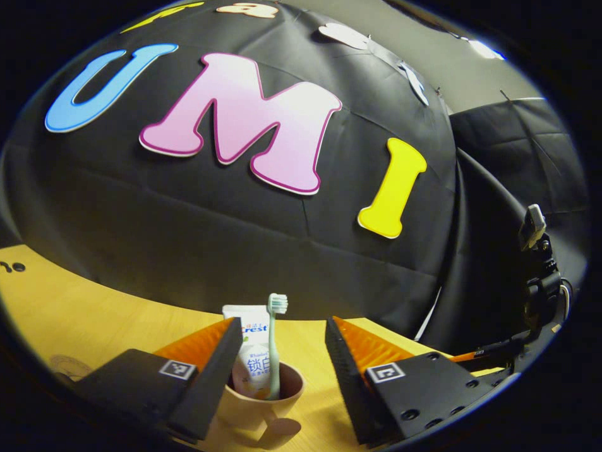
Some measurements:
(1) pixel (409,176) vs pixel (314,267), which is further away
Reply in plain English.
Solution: Pixel (409,176) sits farther back.
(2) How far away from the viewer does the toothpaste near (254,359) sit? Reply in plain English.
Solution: It's roughly 5.4 in from the lens.
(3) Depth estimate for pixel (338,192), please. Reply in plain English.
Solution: 17.6 in from the camera.
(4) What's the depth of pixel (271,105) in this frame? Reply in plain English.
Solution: It's 13.4 in away.
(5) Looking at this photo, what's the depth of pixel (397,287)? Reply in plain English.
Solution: About 23.3 in.
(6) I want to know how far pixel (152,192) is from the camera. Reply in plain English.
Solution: About 11.1 in.
